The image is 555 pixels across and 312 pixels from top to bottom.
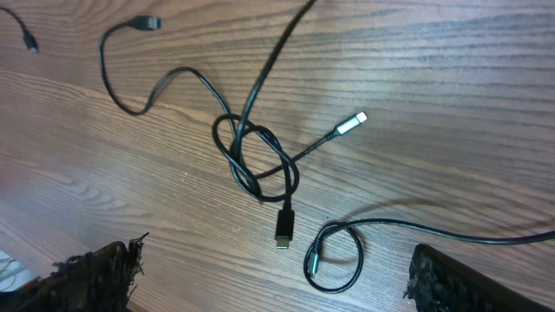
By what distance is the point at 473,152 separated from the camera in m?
0.23

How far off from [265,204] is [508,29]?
0.855 feet

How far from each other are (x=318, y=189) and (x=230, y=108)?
5.14 inches

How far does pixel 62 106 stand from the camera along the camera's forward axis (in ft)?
1.46

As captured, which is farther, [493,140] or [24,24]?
[24,24]

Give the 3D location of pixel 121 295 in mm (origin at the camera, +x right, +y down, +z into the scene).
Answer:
(-48, 44, 88)

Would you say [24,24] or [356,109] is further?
[24,24]

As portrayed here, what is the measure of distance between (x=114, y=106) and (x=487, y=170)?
1.434 ft

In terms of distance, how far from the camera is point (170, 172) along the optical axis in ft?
1.22

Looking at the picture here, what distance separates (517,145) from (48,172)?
2.156 feet

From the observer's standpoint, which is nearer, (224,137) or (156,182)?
(224,137)

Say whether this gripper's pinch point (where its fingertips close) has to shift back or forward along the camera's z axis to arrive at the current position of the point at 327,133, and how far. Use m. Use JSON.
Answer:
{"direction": "forward", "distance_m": 0.178}

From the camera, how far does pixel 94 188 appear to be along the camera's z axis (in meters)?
0.45

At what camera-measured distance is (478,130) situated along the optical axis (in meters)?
0.22

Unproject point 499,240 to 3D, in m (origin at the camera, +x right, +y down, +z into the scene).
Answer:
(0.184, 0.070, 0.227)

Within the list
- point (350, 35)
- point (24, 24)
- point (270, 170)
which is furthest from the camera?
point (24, 24)

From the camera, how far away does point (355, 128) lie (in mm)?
261

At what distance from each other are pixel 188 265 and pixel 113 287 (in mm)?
340

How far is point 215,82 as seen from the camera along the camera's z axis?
31.5 cm

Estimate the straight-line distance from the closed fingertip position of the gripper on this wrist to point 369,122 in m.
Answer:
0.19

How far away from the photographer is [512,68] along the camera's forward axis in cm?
20.5

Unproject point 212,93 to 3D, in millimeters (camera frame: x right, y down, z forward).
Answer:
(-69, -68, 313)

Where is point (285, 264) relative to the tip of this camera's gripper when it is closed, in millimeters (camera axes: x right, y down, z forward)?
(12, 93, 230)

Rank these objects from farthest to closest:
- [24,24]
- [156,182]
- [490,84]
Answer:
1. [24,24]
2. [156,182]
3. [490,84]

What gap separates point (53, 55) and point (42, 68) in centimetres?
3.8

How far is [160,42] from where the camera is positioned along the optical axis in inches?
13.23

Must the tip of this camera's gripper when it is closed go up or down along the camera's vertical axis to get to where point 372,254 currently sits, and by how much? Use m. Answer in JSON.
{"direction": "down", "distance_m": 0.064}
